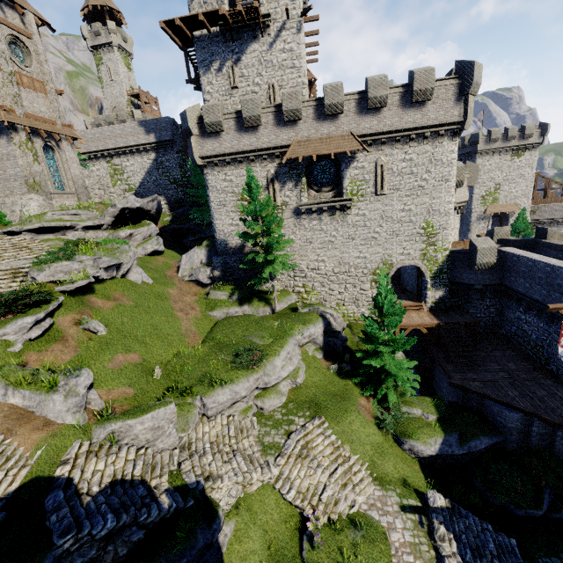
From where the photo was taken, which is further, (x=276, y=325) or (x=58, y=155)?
(x=58, y=155)

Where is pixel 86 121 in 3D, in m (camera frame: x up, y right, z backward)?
(30.57, -37.31, -53.91)

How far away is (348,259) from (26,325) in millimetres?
20902

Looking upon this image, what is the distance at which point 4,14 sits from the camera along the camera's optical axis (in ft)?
69.0

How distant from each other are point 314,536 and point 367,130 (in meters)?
23.7

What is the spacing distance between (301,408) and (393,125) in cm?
2028

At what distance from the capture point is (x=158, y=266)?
26.0 meters

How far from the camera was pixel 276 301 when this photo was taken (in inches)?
863

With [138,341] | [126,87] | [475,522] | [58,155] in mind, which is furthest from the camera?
[126,87]

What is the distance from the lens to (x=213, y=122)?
21.2 m

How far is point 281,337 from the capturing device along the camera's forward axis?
714 inches

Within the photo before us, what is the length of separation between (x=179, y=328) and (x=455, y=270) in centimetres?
2198

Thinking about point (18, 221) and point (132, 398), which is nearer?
point (132, 398)

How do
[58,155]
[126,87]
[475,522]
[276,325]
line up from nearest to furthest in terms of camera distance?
[475,522], [276,325], [58,155], [126,87]

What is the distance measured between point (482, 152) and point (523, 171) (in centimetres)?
795

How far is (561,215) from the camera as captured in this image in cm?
5034

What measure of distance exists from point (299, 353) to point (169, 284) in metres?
12.3

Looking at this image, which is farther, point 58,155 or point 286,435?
point 58,155

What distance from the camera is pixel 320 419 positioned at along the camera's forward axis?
15.2m

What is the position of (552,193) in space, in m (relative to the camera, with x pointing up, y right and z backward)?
(15.83, 48.44, -50.41)

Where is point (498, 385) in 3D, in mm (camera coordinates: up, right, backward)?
(-6463, 13444, -17453)

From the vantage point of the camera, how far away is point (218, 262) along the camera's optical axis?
24.5m

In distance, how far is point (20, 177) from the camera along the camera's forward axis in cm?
2172
